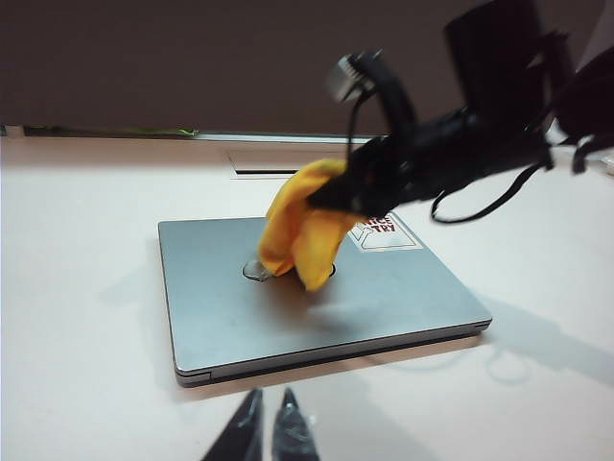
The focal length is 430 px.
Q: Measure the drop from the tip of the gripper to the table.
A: 8.9 inches
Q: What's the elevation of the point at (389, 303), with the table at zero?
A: 0.8 inches
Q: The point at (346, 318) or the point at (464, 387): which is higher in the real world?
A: the point at (346, 318)
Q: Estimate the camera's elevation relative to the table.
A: 12.2 inches
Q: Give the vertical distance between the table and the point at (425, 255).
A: 0.8 inches
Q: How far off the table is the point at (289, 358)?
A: 0.6 inches
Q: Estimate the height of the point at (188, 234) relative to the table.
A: 0.8 inches
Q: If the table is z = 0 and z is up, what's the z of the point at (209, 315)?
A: 0.8 inches
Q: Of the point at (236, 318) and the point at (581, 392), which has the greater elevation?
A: the point at (236, 318)
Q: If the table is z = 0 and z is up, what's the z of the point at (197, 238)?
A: 0.8 inches
